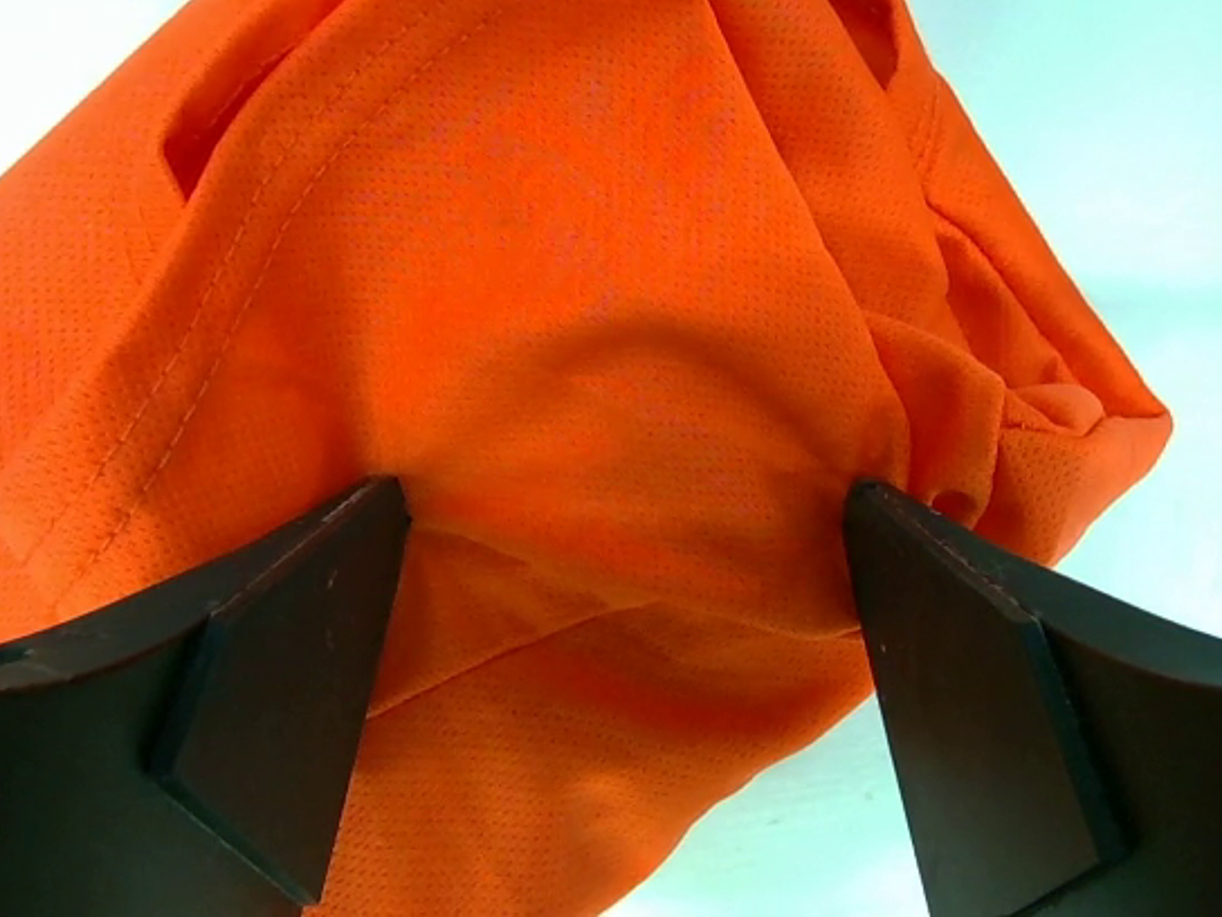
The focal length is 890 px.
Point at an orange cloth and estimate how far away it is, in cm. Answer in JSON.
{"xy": [553, 187], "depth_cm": 13.6}
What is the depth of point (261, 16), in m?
0.127
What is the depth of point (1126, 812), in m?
0.064
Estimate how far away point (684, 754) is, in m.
0.145
